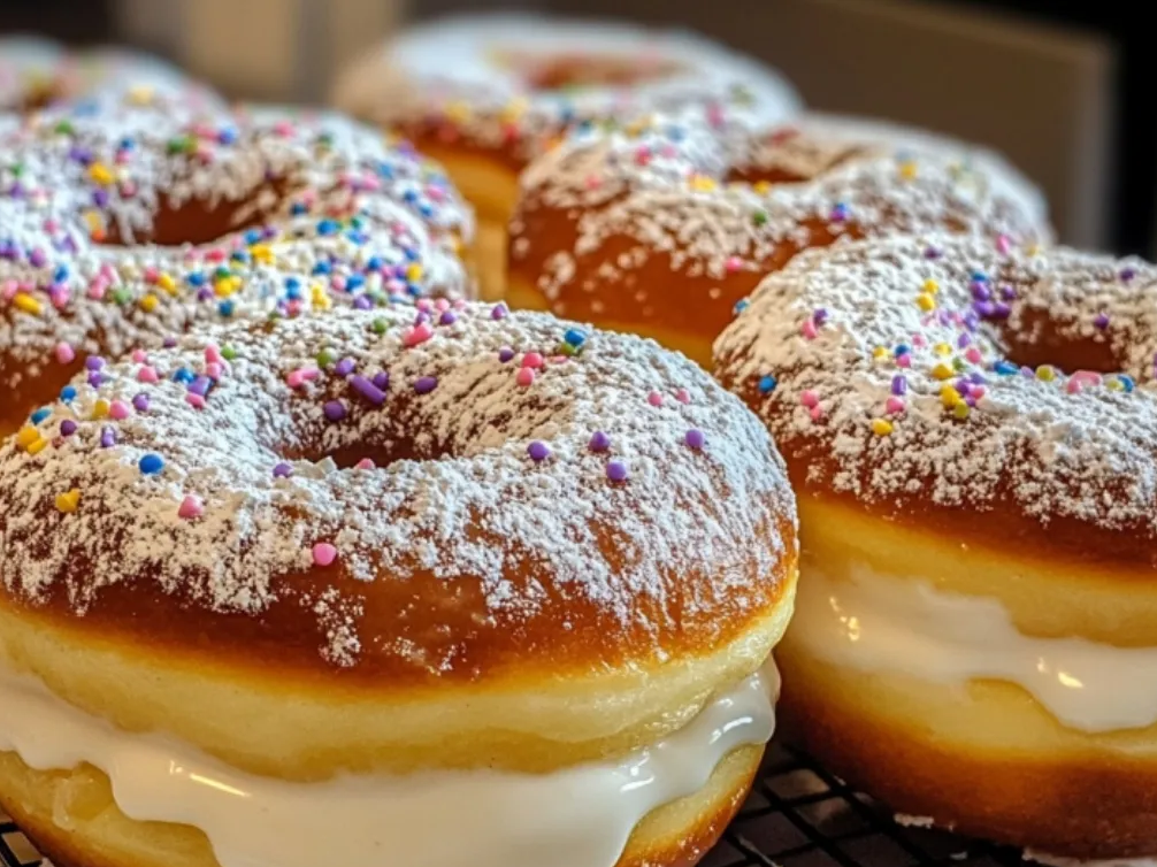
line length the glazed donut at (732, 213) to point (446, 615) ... 12.6 centimeters
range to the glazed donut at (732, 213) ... 40.3 centimeters
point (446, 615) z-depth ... 30.1 centimeters
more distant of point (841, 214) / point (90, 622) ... point (841, 214)
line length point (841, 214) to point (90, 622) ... 15.9 centimeters
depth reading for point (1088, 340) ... 36.5 centimeters
